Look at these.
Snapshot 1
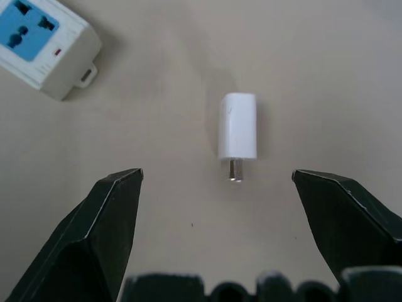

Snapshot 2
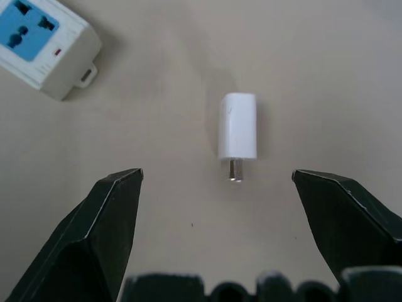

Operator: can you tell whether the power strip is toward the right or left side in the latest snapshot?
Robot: Left.
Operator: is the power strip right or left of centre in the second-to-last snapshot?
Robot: Left.
